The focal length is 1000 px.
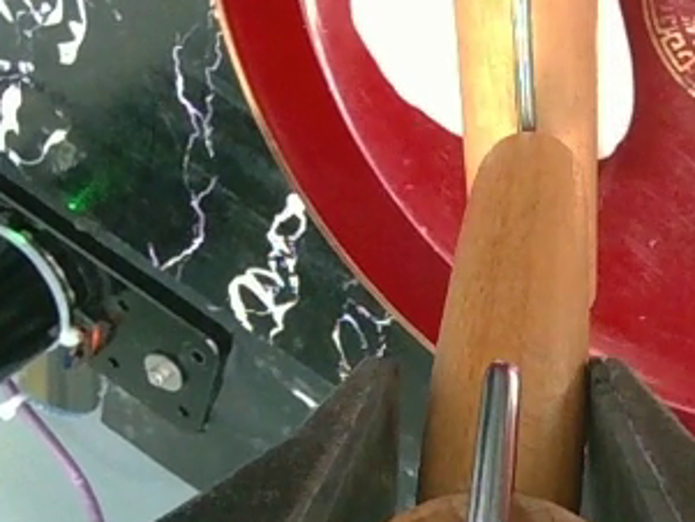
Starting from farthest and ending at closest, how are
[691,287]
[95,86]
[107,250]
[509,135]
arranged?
[107,250]
[95,86]
[691,287]
[509,135]

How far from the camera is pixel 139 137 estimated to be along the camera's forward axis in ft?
1.295

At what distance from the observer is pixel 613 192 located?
0.288 meters

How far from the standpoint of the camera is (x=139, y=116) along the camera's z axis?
15.28 inches

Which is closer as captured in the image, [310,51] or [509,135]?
[509,135]

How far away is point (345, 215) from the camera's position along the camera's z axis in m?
0.328

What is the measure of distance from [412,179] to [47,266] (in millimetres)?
193

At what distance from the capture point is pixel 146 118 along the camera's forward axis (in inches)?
15.24

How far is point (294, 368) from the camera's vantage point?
0.418m

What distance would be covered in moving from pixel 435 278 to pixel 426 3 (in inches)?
3.69

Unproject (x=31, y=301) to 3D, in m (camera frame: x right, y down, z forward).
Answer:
(-0.128, 0.017, 0.439)

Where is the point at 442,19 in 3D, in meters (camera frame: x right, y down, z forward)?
(0.027, -0.067, 0.277)

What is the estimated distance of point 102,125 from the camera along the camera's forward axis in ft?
1.321

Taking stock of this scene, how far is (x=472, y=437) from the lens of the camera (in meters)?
0.112

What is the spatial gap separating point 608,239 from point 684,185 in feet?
0.106

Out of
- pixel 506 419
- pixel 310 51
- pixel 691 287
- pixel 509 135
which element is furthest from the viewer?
pixel 310 51

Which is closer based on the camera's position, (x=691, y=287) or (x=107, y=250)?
(x=691, y=287)

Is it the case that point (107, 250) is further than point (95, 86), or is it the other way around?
point (107, 250)

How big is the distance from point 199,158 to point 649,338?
0.584ft

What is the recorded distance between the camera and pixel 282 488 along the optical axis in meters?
0.093

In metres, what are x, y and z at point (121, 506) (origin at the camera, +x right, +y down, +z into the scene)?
(-0.118, 0.131, 0.561)

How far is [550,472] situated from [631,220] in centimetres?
20.7

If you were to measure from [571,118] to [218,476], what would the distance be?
33.9 cm
